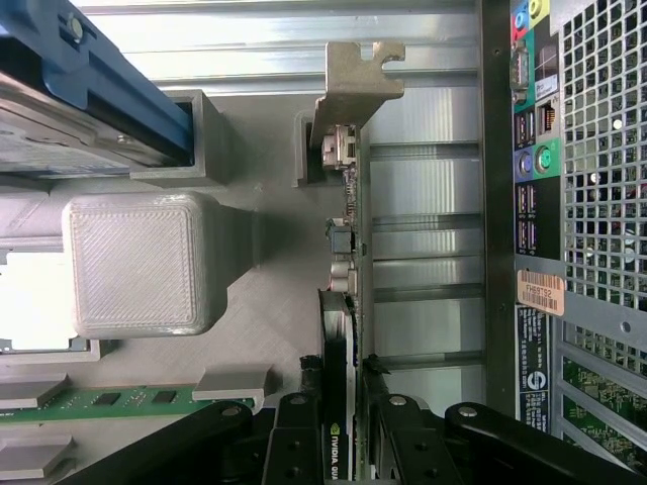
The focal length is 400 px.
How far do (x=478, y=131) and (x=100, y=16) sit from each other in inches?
8.47

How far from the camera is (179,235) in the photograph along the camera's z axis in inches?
3.00

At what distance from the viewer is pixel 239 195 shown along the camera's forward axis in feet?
0.708

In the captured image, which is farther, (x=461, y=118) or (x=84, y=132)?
(x=461, y=118)

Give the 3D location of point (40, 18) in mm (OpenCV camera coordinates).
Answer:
(-55, -44, 77)

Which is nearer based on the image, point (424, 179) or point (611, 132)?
point (611, 132)

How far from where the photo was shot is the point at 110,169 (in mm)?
180

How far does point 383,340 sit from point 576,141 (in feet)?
0.450

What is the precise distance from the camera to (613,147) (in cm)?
14.0

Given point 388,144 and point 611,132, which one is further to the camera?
point 388,144

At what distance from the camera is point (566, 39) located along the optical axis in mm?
162

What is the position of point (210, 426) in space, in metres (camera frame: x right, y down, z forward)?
(-0.026, 0.042, 0.092)

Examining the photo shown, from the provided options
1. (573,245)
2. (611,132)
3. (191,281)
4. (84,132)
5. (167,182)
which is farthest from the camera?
(167,182)

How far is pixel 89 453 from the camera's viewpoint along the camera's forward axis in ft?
0.721

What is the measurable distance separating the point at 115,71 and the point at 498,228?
18.4cm

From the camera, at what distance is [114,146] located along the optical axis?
0.440ft

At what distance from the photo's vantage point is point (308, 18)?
8.52 inches

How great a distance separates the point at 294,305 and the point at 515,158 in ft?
0.460

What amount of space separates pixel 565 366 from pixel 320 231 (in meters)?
0.149

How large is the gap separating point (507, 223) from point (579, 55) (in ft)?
0.272

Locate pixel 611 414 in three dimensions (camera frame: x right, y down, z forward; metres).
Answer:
(0.124, 0.072, 0.169)

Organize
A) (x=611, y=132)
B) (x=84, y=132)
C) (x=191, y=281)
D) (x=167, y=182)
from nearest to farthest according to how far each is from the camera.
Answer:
(x=191, y=281)
(x=84, y=132)
(x=611, y=132)
(x=167, y=182)

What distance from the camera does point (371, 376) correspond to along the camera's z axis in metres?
0.136
